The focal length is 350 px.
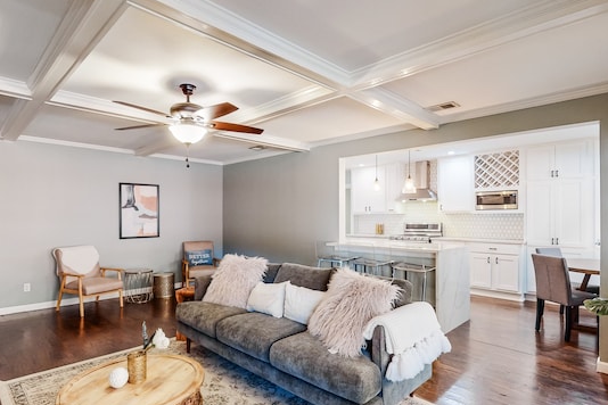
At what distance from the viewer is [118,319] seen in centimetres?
456

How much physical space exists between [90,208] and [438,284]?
535 centimetres

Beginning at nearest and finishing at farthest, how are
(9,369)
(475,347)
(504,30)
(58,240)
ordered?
(504,30) < (9,369) < (475,347) < (58,240)

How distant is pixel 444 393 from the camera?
2721 mm

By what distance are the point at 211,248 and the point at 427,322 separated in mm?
4981

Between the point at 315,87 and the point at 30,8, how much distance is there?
2.09 metres

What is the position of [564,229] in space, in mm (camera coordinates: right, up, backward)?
(4115, -434, -5646)

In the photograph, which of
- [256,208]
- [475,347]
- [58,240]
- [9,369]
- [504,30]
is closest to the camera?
[504,30]

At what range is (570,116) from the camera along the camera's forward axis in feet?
11.3

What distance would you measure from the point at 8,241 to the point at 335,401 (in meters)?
5.20

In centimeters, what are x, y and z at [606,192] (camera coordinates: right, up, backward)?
(269, 8, -320)

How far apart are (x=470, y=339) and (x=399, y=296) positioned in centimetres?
204

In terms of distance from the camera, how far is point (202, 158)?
693 cm

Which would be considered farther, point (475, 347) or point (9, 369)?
point (475, 347)

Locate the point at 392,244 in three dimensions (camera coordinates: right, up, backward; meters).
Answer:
(1.22, -0.58, -4.85)

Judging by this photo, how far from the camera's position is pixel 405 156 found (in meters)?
6.96

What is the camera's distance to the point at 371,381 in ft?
6.59

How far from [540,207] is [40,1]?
22.2 ft

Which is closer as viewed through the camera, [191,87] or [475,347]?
[191,87]

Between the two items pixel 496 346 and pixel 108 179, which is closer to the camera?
pixel 496 346

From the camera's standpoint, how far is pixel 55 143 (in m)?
5.23

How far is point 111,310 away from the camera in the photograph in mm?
5012

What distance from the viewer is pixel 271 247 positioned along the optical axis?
20.9 feet
